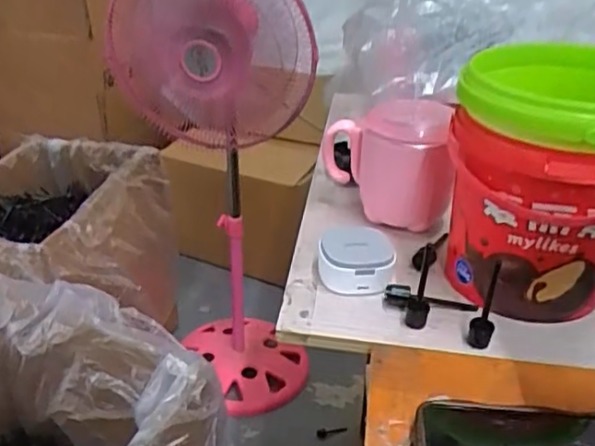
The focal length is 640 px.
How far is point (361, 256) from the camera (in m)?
0.461
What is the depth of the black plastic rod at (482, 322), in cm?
40.9
